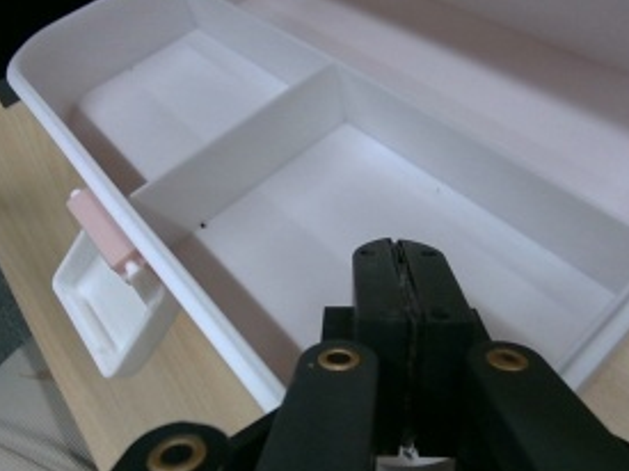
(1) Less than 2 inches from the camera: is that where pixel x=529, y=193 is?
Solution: no
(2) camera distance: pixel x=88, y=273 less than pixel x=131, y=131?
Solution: yes
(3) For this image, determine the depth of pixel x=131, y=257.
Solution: ~4.4 inches
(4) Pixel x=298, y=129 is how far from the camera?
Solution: ~6.2 inches
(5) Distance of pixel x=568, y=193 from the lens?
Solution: ~3.8 inches
